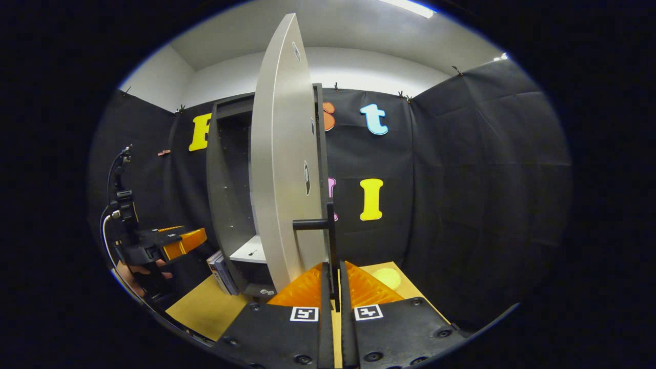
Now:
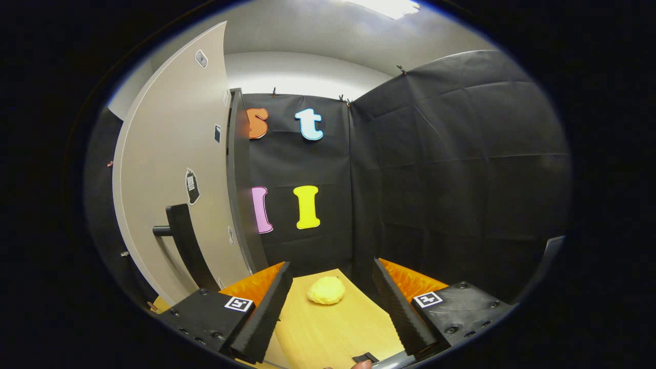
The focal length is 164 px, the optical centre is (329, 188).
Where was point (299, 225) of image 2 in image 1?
[362, 217]
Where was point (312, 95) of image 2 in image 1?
[374, 90]
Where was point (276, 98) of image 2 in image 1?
[339, 93]
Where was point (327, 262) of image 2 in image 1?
[383, 254]
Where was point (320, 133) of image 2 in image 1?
[385, 128]
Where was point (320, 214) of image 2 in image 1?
[383, 207]
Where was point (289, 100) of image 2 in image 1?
[352, 95]
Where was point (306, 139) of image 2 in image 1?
[372, 134]
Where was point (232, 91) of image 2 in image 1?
[315, 86]
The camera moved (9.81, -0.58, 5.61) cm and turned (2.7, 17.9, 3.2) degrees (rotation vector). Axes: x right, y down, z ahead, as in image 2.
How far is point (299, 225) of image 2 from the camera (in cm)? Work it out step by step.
Same point in image 1: (362, 217)
Lens distortion: too large to triangulate
Estimated depth ≈ 108.5 cm
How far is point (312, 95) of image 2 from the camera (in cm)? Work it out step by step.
Same point in image 1: (374, 90)
Lens distortion: too large to triangulate
Estimated depth ≈ 120.8 cm
